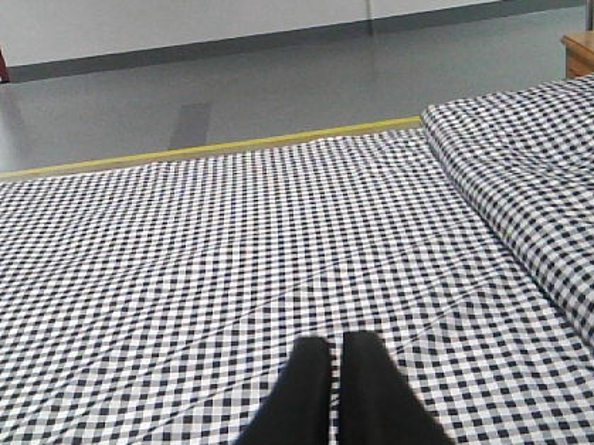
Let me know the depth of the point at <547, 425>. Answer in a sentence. The point at <547, 425> sits about 27.9 inches away.
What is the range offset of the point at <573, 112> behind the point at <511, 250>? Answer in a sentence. Depth difference is 10.6 inches.
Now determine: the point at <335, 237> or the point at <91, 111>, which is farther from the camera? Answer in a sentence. I'd go with the point at <91, 111>.
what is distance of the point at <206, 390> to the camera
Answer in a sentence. Its depth is about 33.3 inches.
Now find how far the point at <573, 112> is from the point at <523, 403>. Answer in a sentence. That's roughly 27.9 inches.
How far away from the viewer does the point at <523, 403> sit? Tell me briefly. Roughly 29.2 inches.
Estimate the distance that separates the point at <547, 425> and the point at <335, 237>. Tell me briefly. approx 19.8 inches
